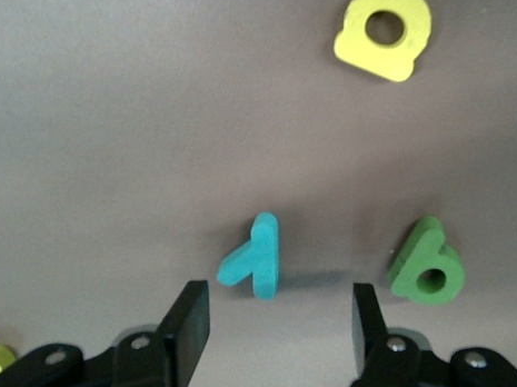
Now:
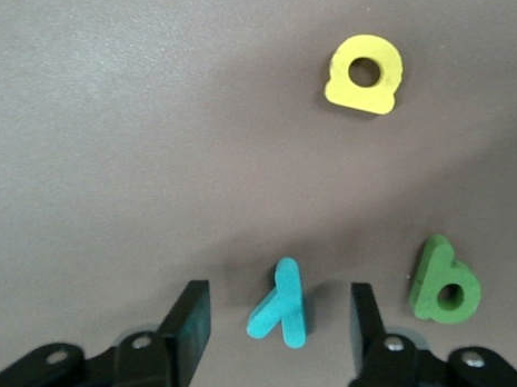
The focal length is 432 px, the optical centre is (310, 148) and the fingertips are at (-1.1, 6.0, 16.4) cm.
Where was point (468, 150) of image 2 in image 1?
[486, 134]
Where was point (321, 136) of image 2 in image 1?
[323, 92]
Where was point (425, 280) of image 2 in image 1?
[408, 261]
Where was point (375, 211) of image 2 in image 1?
[368, 182]
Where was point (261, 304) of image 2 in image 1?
[233, 253]
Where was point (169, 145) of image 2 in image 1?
[151, 74]
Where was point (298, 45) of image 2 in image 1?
out of view
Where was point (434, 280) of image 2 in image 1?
[417, 263]
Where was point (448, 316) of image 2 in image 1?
[426, 298]
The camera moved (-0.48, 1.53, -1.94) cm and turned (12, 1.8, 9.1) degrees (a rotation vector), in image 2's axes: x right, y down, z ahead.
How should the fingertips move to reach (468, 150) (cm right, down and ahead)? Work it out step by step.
Match in image 1: (486, 134)
Lens distortion: small
With the camera's turn undone = (486, 134) rotated by (-12, -1.8, -9.1) degrees = (475, 198)
Parallax in y = 198 - 150 = 48 px
Pixels from centre = 198 - 148 = 50 px
Depth = (focal length · move down - pixels from centre · move ahead) / parallax = (432 · 1.53 - 50 · (-1.94)) / 48 = (660.96 - (-97)) / 48 = 757.96 / 48 = 15.8 cm
Right of the camera = (x - centre x) · depth / focal length = (468 - 310) · 15.8 / 432 = 5.8 cm
Down from the camera = (y - centre y) · depth / focal length = (150 - 148) · 15.8 / 432 = 0.1 cm
From the fingertips = (right, down, depth) - fingertips = (5.8, 0.1, 15.8) - (-1.1, 6.0, 16.4) = (6.9, -5.9, -0.6) cm
Would the fingertips close on that exact spot? no
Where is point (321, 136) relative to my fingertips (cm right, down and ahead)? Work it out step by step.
Match in image 1: (323, 92)
Lens distortion: small
With the camera's turn undone = (323, 92) rotated by (-12, -1.8, -9.1) degrees = (308, 182)
Parallax in y = 182 - 136 = 46 px
Pixels from centre = 182 - 148 = 34 px
Depth = (focal length · move down - pixels from centre · move ahead) / parallax = (432 · 1.53 - 34 · (-1.94)) / 46 = (660.96 - (-65.96)) / 46 = 726.92 / 46 = 15.8 cm
Right of the camera = (x - centre x) · depth / focal length = (321 - 310) · 15.8 / 432 = 0.4 cm
Down from the camera = (y - centre y) · depth / focal length = (136 - 148) · 15.8 / 432 = -0.4 cm
From the fingertips = (right, down, depth) - fingertips = (0.4, -0.4, 15.8) - (-1.1, 6.0, 16.4) = (1.5, -6.4, -0.6) cm
Would the fingertips close on that exact spot? no
